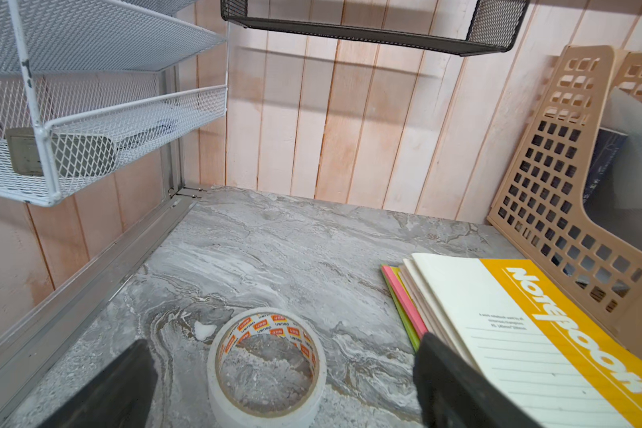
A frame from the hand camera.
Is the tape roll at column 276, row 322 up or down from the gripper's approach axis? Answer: down
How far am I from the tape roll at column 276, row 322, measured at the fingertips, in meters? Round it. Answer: 0.17
